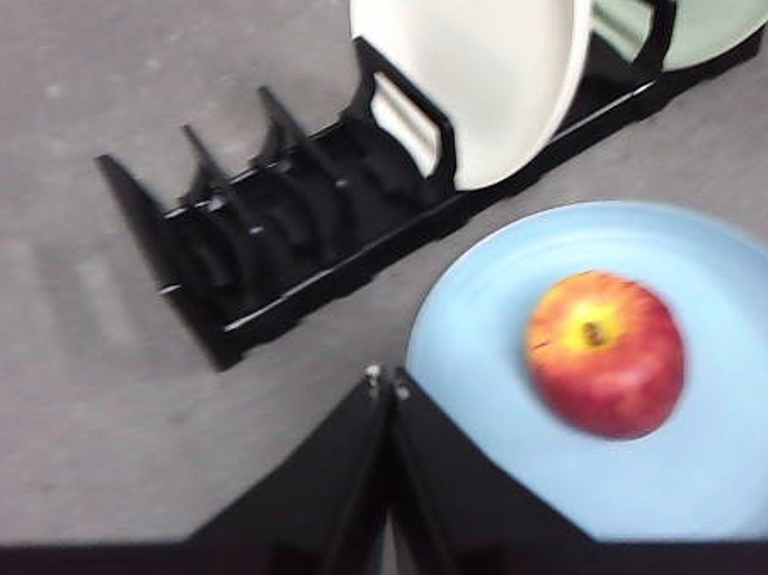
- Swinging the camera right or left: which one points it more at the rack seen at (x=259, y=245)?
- Left
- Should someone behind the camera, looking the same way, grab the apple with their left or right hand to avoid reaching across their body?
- Right
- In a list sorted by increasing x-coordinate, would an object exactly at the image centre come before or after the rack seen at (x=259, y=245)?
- After
